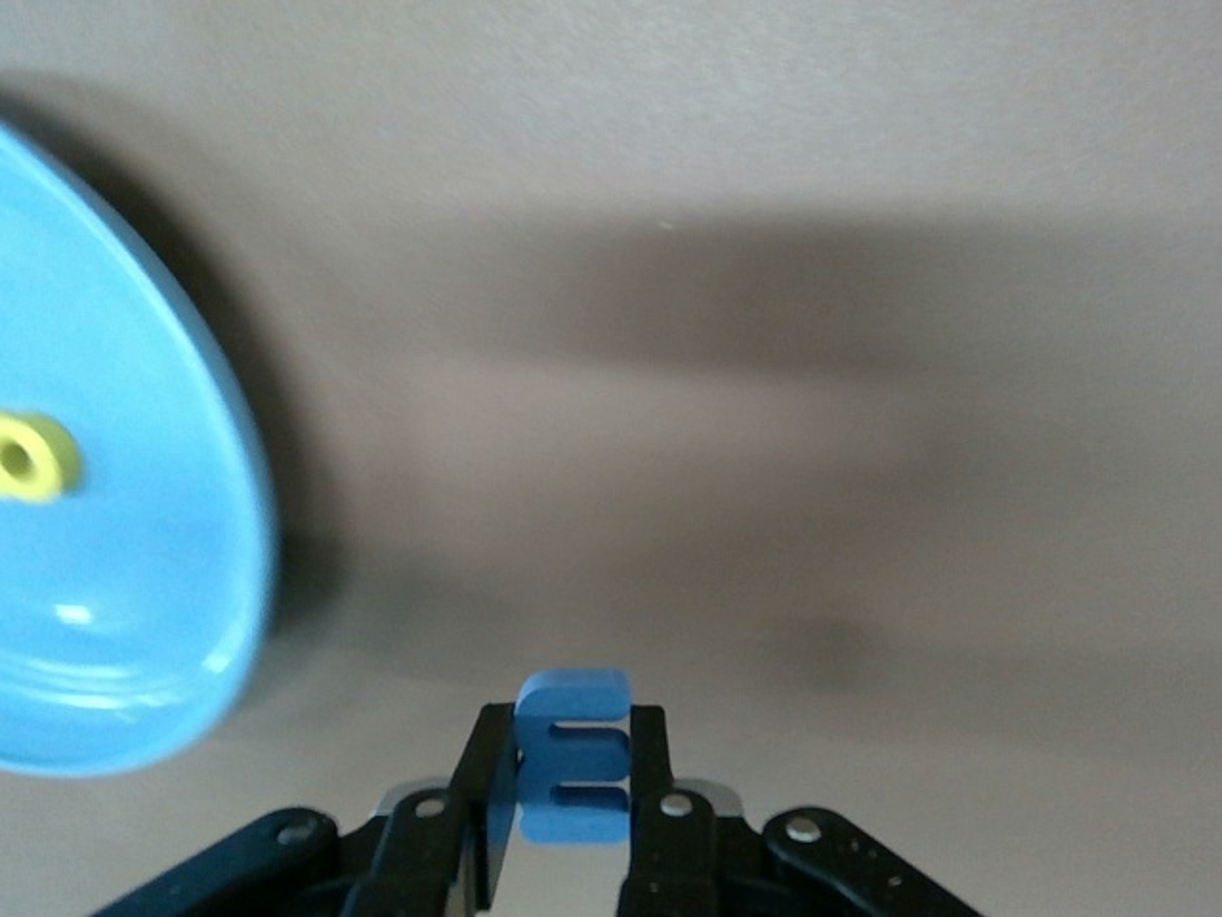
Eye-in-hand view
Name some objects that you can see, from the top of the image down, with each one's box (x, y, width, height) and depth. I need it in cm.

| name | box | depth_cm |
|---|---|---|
| blue plate | [0, 126, 277, 650] | 21.6 |
| yellow ring | [0, 413, 82, 89] | 19.7 |

